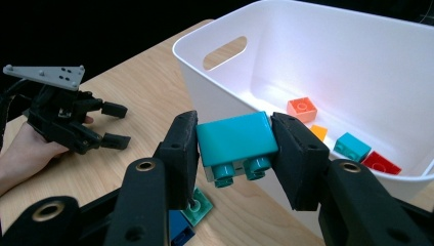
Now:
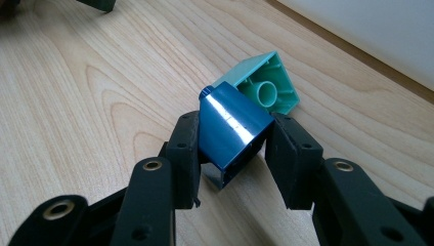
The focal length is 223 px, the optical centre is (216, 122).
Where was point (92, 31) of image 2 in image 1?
[116, 162]
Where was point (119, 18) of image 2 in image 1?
[130, 153]
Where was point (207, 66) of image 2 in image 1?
hidden
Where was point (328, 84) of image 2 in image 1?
[231, 193]
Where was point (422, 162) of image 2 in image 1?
[264, 235]
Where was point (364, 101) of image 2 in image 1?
[246, 203]
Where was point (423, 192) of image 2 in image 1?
out of view
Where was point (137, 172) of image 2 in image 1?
on the gripper
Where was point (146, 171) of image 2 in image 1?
on the gripper
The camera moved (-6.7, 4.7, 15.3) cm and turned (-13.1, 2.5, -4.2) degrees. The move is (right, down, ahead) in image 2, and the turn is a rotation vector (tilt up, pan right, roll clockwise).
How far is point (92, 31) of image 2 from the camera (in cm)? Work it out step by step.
Same point in image 1: (116, 162)
Lens distortion: small
Corrected for the turn = (116, 162) rotated by (13.1, -2.5, 4.2) degrees = (104, 103)
Shift in y = 103 − 31 = 72 px
Pixels from centre = 103 − 122 = -19 px
Depth = (focal length × move down − pixels from centre × move ahead) / shift = (223 × 4.7 − (-19) × 15.3) / 72 = (1048.1 − (-290.7)) / 72 = 1338.8 / 72 = 18.6 cm
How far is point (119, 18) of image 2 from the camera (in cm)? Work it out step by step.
Same point in image 1: (130, 153)
Lens distortion: small
Corrected for the turn = (130, 153) rotated by (13.1, -2.5, 4.2) degrees = (119, 95)
Shift in y = 95 − 18 = 77 px
Pixels from centre = 95 − 122 = -27 px
Depth = (focal length × move down − pixels from centre × move ahead) / shift = (223 × 4.7 − (-27) × 15.3) / 77 = (1048.1 − (-413.1)) / 77 = 1461.2 / 77 = 19.0 cm
